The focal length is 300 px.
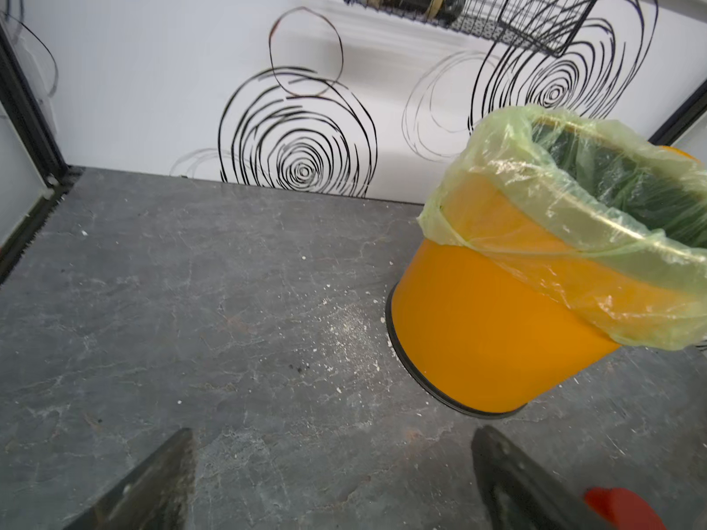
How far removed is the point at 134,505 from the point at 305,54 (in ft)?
1.835

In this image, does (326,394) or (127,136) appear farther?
(127,136)

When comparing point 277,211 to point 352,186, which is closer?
point 277,211

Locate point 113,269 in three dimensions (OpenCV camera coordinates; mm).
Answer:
(-322, 6, 375)

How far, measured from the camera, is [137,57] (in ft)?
1.430

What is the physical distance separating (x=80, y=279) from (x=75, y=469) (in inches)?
8.38

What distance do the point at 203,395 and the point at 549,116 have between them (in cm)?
48.3

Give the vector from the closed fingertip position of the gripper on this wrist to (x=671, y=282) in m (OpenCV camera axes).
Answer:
(0.215, -0.041, 0.115)

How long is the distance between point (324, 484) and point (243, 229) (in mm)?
359

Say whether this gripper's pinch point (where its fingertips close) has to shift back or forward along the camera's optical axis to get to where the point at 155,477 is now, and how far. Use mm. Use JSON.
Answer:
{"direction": "back", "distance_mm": 25}

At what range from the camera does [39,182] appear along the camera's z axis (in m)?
0.461

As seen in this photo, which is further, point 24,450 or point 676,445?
point 676,445

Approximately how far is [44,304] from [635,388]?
0.830 metres

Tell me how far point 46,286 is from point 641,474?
2.545ft

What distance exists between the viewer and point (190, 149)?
0.536 m

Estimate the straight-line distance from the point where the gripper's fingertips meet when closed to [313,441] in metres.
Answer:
0.256

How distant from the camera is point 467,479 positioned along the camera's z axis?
1.097ft

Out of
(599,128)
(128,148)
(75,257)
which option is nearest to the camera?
(599,128)

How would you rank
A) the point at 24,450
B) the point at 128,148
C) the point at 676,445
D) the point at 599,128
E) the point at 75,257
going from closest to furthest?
the point at 24,450 < the point at 599,128 < the point at 75,257 < the point at 676,445 < the point at 128,148

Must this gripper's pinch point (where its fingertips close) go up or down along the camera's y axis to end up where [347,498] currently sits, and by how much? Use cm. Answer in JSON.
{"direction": "down", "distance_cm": 16.5}

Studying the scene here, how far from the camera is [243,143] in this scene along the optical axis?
0.553m

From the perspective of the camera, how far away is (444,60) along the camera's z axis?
0.529 m

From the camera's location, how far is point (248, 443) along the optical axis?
0.296m

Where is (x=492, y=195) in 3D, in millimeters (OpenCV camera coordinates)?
(111, -52, 248)

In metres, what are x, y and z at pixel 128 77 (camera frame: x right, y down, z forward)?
(-0.358, -0.278, 0.449)

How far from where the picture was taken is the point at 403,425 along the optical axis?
1.159 feet

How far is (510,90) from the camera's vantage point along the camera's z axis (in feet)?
1.926
